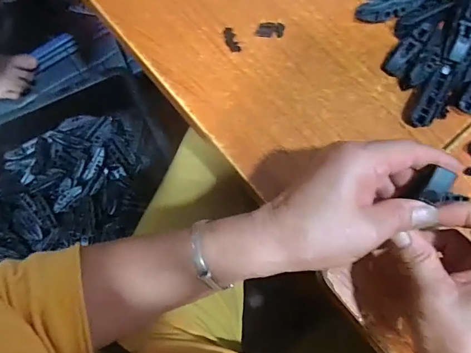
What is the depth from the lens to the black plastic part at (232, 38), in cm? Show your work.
Edges: (226, 27), (236, 52)
Physical size across the line of sight ≈ 2.8 cm
Size in pixels = √((236 - 226)² + (52 - 27)²) = 27 px
Focal length ≈ 390 px
Depth = focal length × physical size / size in pixels = 390 × 2.8 / 27 = 40.4 cm
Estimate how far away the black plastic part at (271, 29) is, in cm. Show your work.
Edges: (256, 29), (284, 30)
Physical size across the line of sight ≈ 3.0 cm
Size in pixels = √((284 - 256)² + (30 - 29)²) = 28 px
Depth = focal length × physical size / size in pixels = 390 × 3.0 / 28 = 41.8 cm
